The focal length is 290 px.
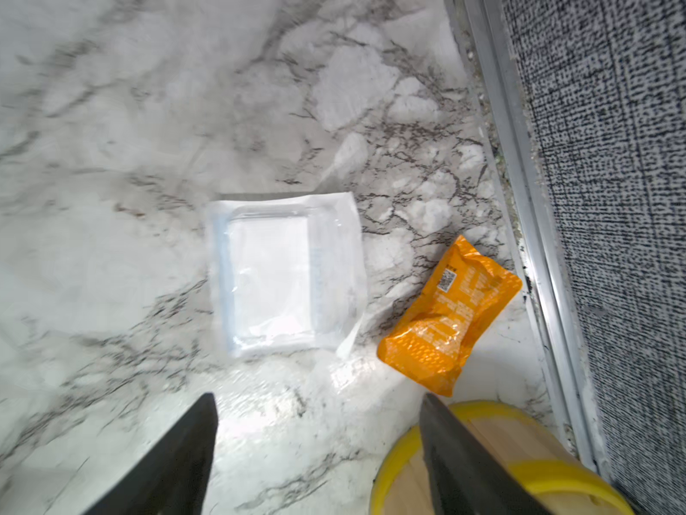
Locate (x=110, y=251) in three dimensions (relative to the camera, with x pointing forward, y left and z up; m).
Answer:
(0.169, 0.147, 0.003)

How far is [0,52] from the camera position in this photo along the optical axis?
0.14 metres

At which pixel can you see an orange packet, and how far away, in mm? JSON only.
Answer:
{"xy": [448, 312], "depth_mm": 198}

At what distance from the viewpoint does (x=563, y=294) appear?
0.955ft

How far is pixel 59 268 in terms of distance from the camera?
16.5 centimetres

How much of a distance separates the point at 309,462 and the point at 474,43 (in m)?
0.30

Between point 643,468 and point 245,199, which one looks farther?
point 643,468

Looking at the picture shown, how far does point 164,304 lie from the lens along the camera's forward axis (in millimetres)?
180

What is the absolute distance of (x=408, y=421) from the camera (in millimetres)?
225

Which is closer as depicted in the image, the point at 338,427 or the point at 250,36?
the point at 250,36

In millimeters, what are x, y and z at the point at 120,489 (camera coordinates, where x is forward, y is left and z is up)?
(58, 47, -46)

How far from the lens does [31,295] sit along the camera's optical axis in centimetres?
16.3

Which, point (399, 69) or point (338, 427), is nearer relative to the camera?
point (399, 69)

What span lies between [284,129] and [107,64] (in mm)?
109

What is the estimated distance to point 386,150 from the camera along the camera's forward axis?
198 millimetres

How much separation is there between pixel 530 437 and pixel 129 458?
272mm

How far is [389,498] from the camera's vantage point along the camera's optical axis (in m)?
0.21

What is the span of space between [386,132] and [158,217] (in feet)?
0.52
